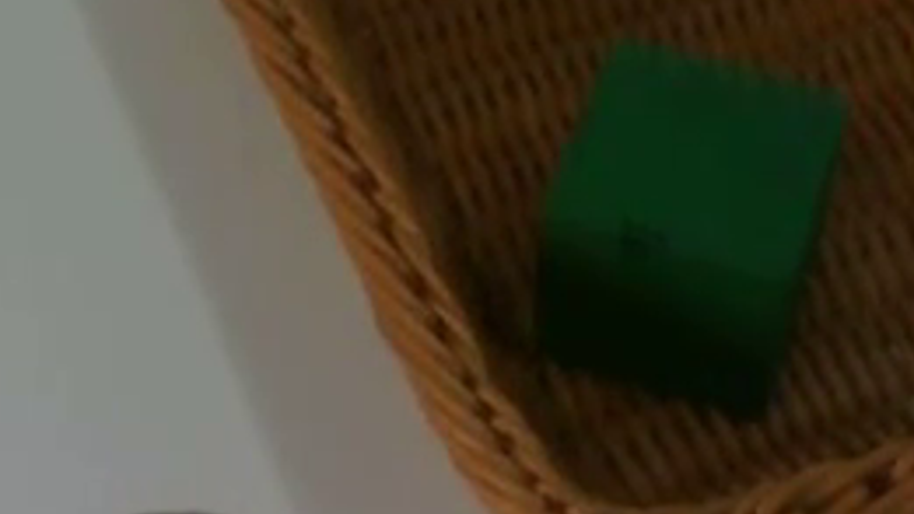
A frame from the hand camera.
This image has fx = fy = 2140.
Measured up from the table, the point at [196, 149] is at 0.0 centimetres.
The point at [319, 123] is 6.1 centimetres above the table.
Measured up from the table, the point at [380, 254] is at 6.1 centimetres.
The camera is 39.2 centimetres above the table.
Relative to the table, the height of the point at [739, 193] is 6.3 centimetres.
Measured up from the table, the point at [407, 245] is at 6.3 centimetres.
